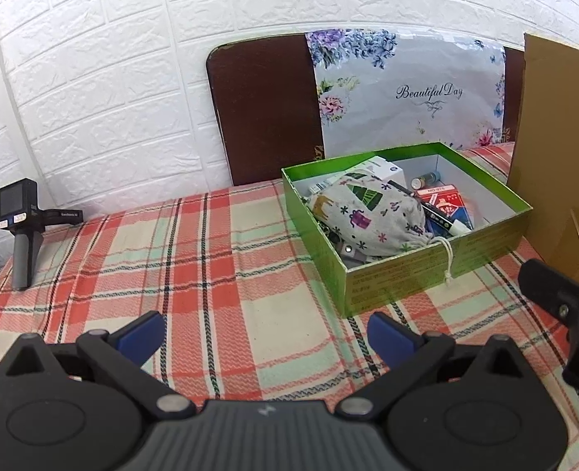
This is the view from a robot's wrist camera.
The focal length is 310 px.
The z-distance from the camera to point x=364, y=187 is 32 centimeters.
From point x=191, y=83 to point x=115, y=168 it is 21 centimeters.
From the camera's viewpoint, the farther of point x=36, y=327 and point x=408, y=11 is point x=408, y=11.
